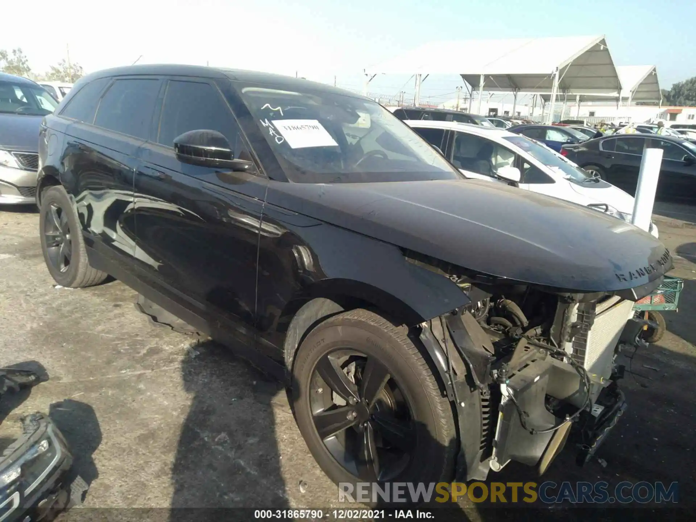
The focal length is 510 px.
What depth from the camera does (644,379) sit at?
3.71m

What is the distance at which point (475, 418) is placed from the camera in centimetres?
196

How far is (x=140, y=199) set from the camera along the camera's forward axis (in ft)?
10.6

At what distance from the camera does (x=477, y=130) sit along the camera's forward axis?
24.6 ft

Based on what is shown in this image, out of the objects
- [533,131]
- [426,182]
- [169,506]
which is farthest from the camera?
[533,131]

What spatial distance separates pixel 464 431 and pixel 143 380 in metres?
2.13

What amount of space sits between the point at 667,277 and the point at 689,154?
10.9m

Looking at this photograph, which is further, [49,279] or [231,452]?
[49,279]

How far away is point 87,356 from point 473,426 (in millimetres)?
2667

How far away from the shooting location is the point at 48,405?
113 inches

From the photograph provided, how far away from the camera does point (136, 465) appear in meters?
2.49

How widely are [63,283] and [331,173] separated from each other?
10.00 ft

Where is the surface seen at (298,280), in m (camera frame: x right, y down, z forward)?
(-0.23, 0.09, 2.33)

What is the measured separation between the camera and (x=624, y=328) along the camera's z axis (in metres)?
2.71

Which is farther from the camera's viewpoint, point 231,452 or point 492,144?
point 492,144

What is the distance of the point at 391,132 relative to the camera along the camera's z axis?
11.3 feet

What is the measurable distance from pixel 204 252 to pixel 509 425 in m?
1.75

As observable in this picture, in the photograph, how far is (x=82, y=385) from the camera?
3.10 m

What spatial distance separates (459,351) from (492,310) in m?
0.63

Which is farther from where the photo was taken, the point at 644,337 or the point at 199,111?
the point at 644,337

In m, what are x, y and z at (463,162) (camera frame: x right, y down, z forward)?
(1.66, -1.42, 7.40)

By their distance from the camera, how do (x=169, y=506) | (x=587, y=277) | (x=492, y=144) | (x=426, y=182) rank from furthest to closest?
(x=492, y=144) → (x=426, y=182) → (x=169, y=506) → (x=587, y=277)

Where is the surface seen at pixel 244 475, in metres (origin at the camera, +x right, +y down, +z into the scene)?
(-0.50, 1.03, 2.48)
